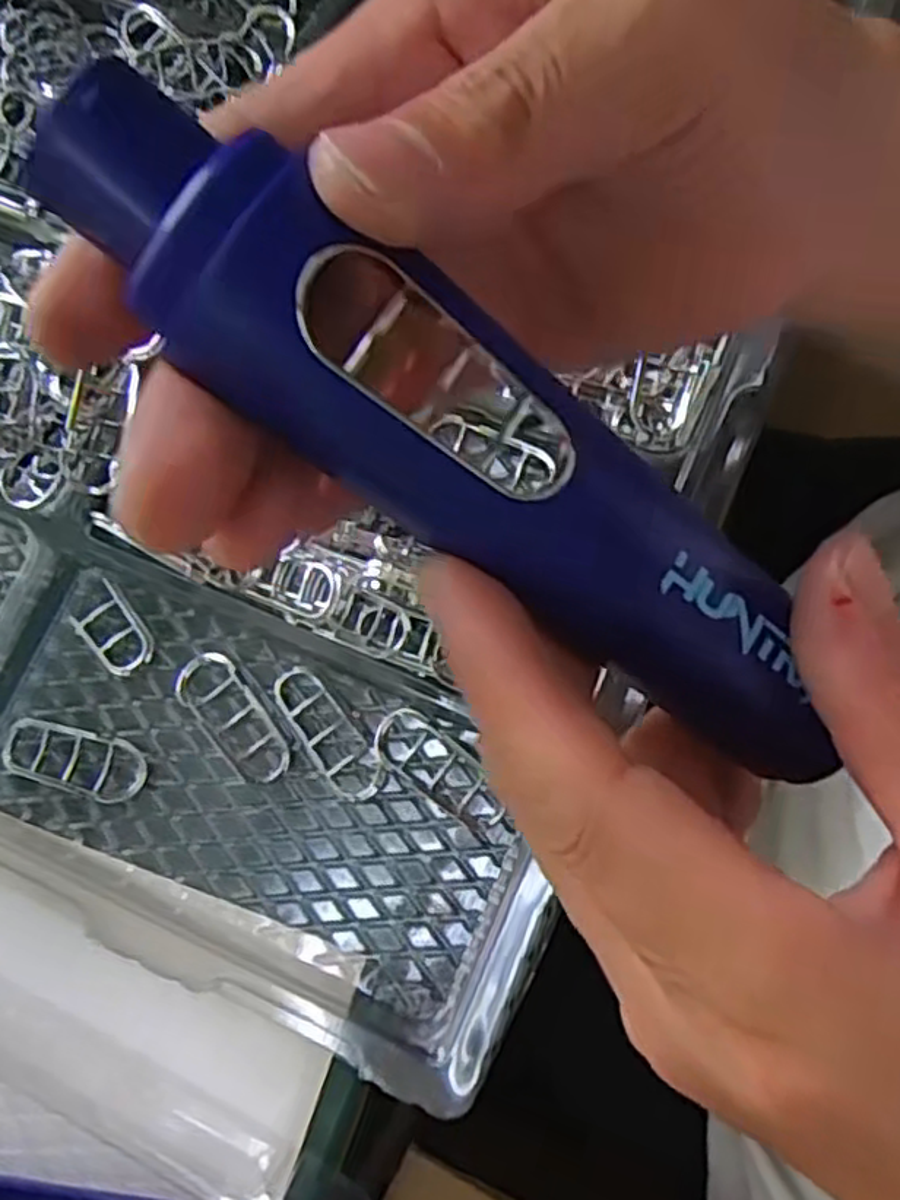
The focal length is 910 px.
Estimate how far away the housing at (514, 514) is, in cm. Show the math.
Edges: (41, 112), (841, 769)
True span: about 17.2 cm
Span in pixels = sqrt((841 - 41)^2 + (769 - 112)^2) = 1035 px
Distance = focal length * true span / span in pixels = 910 * 17.2 / 1035 = 15.1 cm
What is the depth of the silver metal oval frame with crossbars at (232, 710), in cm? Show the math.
Edges: (188, 661), (281, 779)
True span: about 5.4 cm
Span in pixels = sqrt((281 - 188)^2 + (779 - 661)^2) = 150 px
Distance = focal length * true span / span in pixels = 910 * 5.4 / 150 = 32.8 cm
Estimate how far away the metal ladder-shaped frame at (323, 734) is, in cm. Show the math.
Edges: (282, 674), (376, 796)
True span: about 5.5 cm
Span in pixels = sqrt((376 - 282)^2 + (796 - 674)^2) = 154 px
Distance = focal length * true span / span in pixels = 910 * 5.5 / 154 = 32.5 cm
